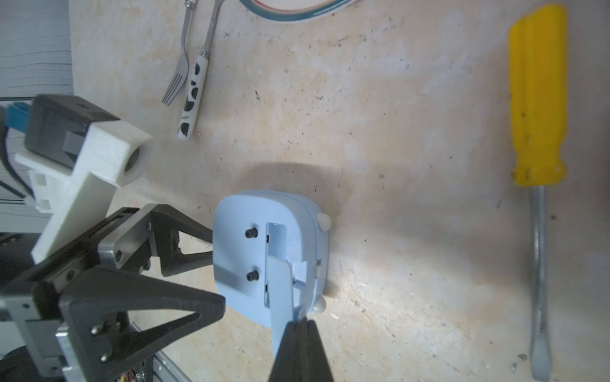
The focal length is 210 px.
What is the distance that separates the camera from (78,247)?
13.0cm

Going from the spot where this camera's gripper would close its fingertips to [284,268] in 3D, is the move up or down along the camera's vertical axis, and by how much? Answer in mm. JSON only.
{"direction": "up", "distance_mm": 23}

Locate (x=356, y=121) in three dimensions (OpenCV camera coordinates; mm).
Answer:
(38, -52, 145)

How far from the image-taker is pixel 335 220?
15.9 cm

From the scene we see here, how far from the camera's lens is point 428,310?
0.132m

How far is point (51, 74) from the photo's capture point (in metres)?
0.425

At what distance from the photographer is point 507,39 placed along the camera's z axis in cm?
10.4

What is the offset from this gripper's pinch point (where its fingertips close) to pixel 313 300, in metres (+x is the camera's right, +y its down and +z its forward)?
(0.008, 0.012, 0.053)

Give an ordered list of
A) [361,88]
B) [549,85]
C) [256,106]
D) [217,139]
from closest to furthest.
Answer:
[549,85]
[361,88]
[256,106]
[217,139]

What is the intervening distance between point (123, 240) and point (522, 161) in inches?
9.19

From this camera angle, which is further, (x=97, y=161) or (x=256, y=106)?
(x=256, y=106)

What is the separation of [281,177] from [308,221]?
57 millimetres

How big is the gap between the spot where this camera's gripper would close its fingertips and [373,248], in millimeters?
74

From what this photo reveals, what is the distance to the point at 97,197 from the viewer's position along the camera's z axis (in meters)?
0.135

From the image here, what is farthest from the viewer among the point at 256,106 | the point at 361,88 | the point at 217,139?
the point at 217,139

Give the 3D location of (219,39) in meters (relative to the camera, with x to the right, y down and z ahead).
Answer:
(-0.079, -0.147, 0.206)

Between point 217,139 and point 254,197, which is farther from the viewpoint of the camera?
point 217,139

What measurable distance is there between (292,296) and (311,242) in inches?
1.75

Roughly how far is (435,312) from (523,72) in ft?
0.401

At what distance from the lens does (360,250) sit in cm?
15.1

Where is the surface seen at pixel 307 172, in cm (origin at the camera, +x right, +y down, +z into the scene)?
(0.5, -2.3, 16.8)

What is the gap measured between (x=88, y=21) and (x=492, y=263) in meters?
0.627

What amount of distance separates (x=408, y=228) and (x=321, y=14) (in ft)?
0.489

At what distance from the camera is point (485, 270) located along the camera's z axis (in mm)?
116

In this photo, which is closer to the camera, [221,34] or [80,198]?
[80,198]

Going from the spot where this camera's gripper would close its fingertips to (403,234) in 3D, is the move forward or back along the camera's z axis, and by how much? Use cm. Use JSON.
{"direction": "forward", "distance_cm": 4.0}

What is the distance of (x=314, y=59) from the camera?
15.7 centimetres
